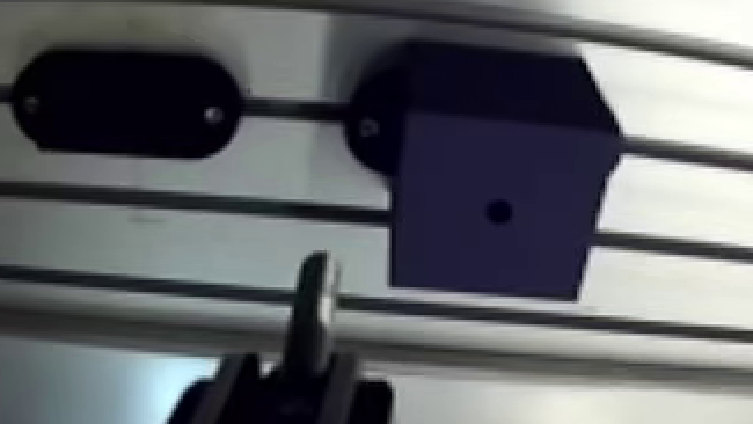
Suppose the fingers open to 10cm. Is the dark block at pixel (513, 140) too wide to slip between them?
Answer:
No.
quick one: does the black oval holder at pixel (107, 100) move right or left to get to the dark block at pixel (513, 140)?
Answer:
Right.
